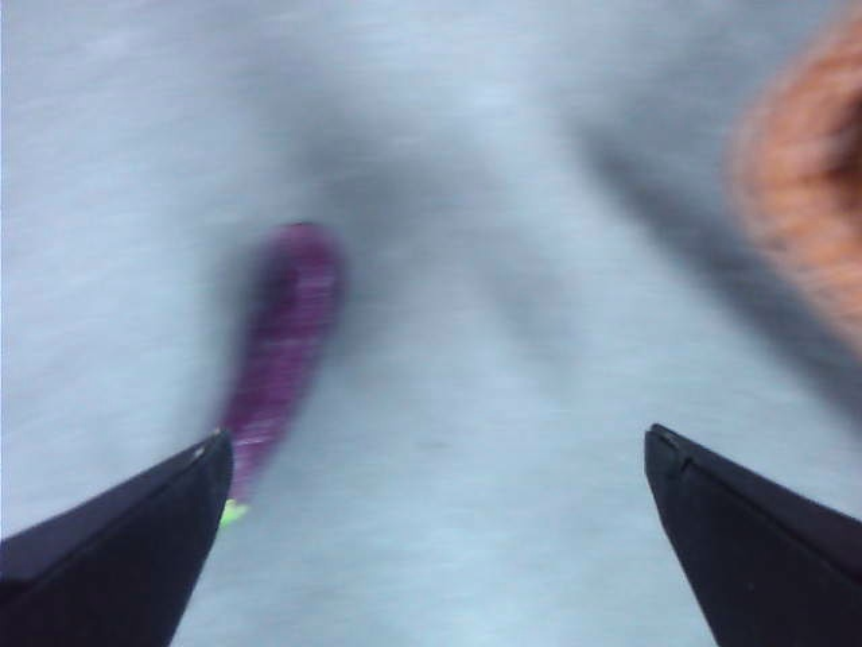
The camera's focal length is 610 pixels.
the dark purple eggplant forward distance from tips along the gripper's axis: 17 cm
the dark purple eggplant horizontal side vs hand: left
